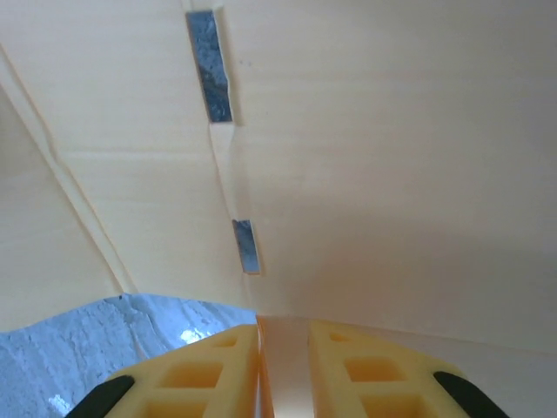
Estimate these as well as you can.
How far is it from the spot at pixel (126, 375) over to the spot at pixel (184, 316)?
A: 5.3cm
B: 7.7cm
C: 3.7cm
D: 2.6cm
B
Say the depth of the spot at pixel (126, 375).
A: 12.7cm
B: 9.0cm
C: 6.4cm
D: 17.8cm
C
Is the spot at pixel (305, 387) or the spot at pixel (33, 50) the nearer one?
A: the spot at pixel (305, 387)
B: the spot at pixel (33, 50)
B
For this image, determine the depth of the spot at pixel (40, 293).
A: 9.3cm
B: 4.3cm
A
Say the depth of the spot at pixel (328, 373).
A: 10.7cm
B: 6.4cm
B
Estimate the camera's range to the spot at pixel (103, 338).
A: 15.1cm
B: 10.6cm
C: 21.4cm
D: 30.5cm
A
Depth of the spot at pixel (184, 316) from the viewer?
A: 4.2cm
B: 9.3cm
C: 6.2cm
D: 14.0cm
D
